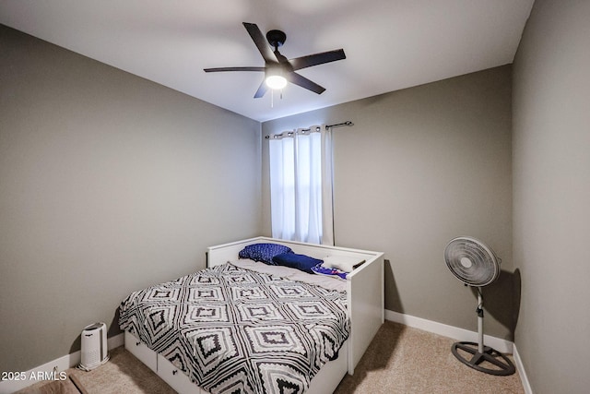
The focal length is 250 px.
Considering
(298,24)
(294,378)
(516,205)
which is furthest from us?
(516,205)

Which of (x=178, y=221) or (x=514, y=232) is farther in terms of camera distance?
(x=178, y=221)

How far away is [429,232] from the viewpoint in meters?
2.58

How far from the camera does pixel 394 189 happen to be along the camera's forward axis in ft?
9.15

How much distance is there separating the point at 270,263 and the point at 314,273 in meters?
0.61

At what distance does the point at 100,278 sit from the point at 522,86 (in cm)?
377

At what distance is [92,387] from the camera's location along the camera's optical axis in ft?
5.92

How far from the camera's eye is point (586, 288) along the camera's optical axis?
36.8 inches

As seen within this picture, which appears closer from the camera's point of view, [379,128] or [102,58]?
[102,58]

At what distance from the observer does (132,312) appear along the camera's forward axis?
2.07 m

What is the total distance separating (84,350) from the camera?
1.99m

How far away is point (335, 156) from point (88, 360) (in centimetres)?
308

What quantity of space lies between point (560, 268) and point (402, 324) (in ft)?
6.16

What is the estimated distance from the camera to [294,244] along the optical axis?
339cm

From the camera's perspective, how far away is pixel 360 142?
118 inches

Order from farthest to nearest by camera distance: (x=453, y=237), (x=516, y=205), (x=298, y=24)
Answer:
(x=453, y=237), (x=516, y=205), (x=298, y=24)

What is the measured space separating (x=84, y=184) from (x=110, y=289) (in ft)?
3.18

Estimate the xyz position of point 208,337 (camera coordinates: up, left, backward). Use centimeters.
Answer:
(-87, 54, -154)

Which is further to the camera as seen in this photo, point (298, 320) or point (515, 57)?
point (515, 57)

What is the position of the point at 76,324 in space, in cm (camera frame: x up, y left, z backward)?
(-107, 183, -208)

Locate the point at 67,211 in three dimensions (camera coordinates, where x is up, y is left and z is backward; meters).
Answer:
(-0.12, 1.86, -2.03)

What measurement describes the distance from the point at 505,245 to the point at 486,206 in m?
0.38

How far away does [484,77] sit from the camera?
7.59 feet
